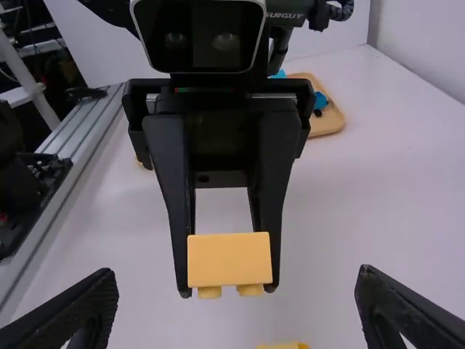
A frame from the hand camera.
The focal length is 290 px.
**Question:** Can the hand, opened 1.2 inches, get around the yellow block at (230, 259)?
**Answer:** yes

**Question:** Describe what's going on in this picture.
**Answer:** A black robotic gripper grips a yellow-orange block between its two fingers over a white surface, with part of another yellow piece below it and a tan tray holding blue items in the background.

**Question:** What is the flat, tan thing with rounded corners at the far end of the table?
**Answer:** A tray or board

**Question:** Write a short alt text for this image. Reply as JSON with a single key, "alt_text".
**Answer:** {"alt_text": "A black robot gripper holding a small yellow-orange block above a white table"}

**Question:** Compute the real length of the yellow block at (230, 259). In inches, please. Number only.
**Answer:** 1.3

